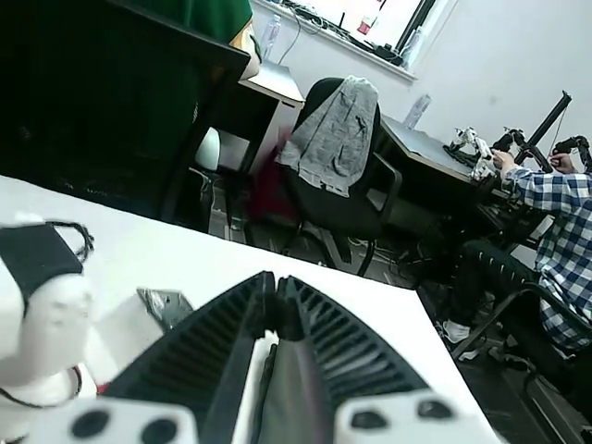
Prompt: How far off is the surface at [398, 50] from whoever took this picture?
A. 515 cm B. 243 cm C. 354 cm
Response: B

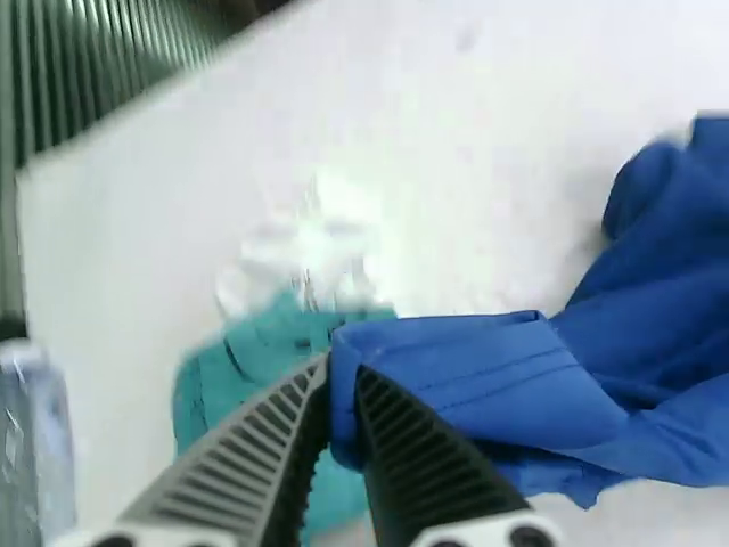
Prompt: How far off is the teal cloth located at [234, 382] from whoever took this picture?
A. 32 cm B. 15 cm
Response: A

